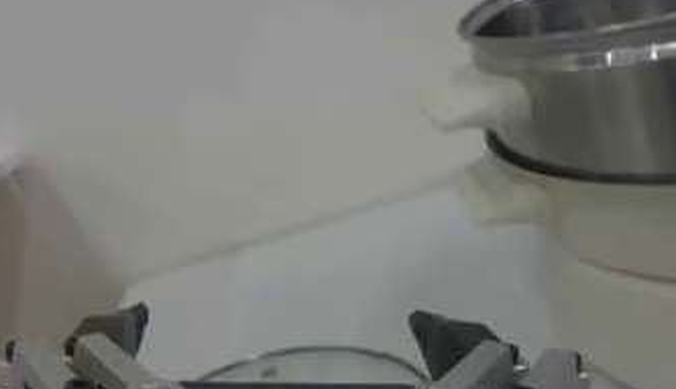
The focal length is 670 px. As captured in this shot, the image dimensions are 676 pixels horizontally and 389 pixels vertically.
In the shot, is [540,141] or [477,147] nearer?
[540,141]

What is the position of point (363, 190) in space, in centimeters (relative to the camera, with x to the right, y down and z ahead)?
(2.7, -0.5, 78.1)

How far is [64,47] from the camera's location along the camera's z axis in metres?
0.733

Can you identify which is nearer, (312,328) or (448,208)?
(312,328)

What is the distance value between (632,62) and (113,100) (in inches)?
23.54

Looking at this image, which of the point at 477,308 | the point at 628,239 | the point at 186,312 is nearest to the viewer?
the point at 628,239

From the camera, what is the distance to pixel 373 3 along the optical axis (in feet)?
2.367

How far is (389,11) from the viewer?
2.375ft

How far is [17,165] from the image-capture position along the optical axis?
74.9 centimetres

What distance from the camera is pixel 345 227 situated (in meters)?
0.762

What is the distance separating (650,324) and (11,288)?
2.415 feet

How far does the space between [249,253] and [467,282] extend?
28.3 centimetres

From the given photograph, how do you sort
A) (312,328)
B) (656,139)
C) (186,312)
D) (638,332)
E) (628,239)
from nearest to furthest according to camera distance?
(656,139) < (628,239) < (638,332) < (312,328) < (186,312)

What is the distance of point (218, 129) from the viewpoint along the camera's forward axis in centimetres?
76.1

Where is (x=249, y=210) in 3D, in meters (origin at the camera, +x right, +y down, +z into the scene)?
(-0.106, 0.019, 0.788)

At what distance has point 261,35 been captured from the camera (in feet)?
2.397

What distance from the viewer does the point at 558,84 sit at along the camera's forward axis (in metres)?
0.328

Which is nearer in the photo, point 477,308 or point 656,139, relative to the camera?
point 656,139

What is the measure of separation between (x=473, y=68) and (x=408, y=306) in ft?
0.797

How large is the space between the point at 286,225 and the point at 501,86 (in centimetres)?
46.7

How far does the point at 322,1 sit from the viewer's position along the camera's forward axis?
28.36 inches

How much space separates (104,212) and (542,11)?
1.773 feet

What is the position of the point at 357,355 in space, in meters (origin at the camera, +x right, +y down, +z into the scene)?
(0.013, 0.125, 0.537)
